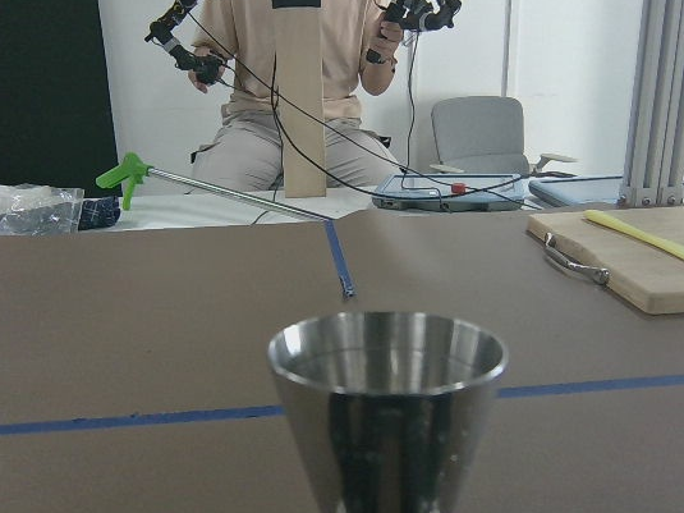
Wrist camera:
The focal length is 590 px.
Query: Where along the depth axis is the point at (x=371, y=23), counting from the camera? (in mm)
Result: I'd estimate 1678 millimeters.
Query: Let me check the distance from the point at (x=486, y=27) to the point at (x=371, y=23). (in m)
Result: I'd say 1.037 meters.
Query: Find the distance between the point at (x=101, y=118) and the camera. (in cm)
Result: Close to 232.4 centimeters.
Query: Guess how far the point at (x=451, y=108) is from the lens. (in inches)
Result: Roughly 96.1 inches.
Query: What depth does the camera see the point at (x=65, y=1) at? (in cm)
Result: Roughly 218.5 centimeters.
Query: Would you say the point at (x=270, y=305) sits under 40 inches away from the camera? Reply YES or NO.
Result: YES.
